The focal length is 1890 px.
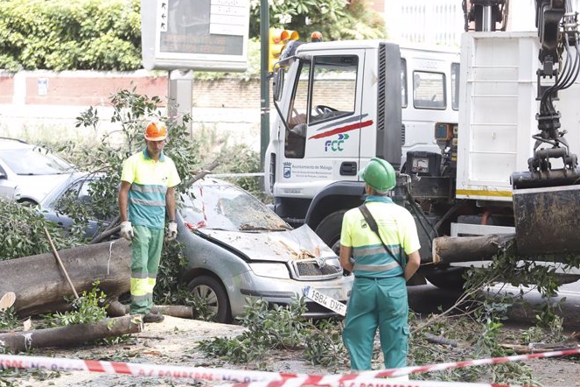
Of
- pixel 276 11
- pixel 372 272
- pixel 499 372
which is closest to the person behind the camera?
pixel 372 272

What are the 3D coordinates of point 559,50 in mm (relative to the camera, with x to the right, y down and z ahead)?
(2195, -1165, 15426)

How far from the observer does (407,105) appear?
21295 mm

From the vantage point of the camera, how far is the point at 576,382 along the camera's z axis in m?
14.3

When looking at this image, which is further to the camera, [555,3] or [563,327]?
[563,327]

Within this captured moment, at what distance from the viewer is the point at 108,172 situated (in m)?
19.3

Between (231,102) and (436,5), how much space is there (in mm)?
12019

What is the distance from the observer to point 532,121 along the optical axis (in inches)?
709

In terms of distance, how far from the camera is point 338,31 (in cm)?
5395

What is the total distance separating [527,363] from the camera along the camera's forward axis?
50.6ft

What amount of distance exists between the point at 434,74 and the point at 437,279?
240cm

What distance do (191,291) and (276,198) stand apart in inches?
168

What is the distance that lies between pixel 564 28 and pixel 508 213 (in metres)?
4.45

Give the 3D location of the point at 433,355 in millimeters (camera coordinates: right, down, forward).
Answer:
(1128, 1276, 14892)

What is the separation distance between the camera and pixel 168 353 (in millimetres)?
15516

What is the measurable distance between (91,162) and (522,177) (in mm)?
6557

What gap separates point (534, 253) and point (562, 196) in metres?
0.97

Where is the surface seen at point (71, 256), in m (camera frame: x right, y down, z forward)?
(-1.95, 0.57, 16.91)

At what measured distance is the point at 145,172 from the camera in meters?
17.1

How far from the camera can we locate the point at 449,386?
9.02 metres

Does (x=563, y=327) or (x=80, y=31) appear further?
(x=80, y=31)

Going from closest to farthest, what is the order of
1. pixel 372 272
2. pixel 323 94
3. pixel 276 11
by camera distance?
pixel 372 272 < pixel 323 94 < pixel 276 11

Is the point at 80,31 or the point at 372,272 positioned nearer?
the point at 372,272
